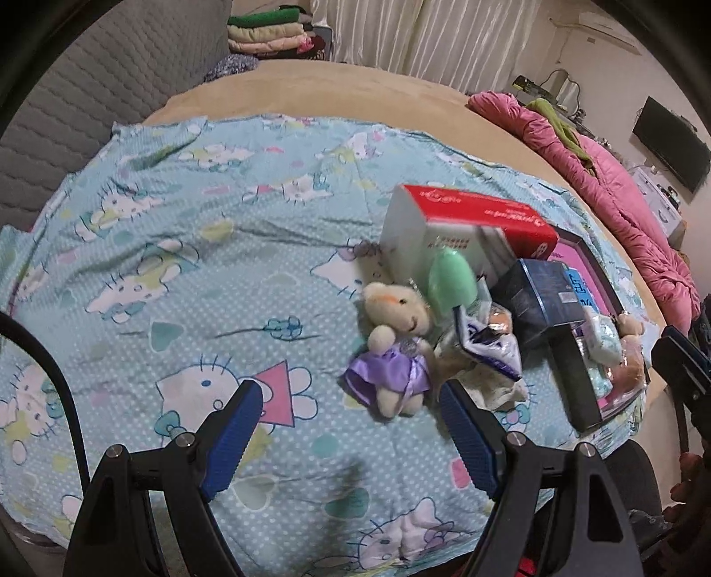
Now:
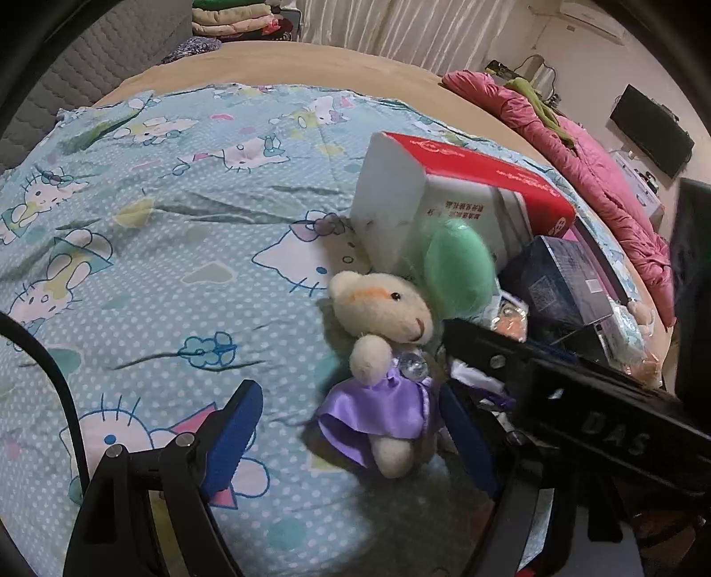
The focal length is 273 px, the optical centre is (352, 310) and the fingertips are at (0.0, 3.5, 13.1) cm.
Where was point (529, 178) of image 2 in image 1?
[516, 212]
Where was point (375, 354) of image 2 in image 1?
[382, 337]
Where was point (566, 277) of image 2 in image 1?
[538, 290]
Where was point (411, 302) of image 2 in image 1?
[412, 306]
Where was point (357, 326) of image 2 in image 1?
[377, 319]
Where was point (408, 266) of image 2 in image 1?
[415, 282]
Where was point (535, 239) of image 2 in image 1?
[516, 261]
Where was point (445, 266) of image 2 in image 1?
[441, 283]
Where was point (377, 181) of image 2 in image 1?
[398, 221]
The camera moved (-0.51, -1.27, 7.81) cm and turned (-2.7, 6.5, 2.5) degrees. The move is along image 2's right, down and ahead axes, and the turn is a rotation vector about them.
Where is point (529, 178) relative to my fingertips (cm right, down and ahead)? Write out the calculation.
Same point in image 1: (516, 212)
Lens distortion: too large to triangulate
Depth ≈ 16.8 cm
Right of the camera ≈ 14.3 cm
Down from the camera ≈ -10.7 cm
Offset = (right, down, depth) - fingertips = (14.3, -10.7, 16.8) - (0.0, 3.5, 13.1) = (14.3, -14.2, 3.7) cm
Between the fingers? no
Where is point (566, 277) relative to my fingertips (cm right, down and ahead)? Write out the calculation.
Same point in image 1: (538, 290)
Lens distortion: too large to triangulate
Depth ≈ 14.5 cm
Right of the camera ≈ 14.8 cm
Down from the camera ≈ -2.3 cm
Offset = (right, down, depth) - fingertips = (14.8, -2.3, 14.5) - (0.0, 3.5, 13.1) = (14.8, -5.8, 1.4) cm
Between the fingers? no
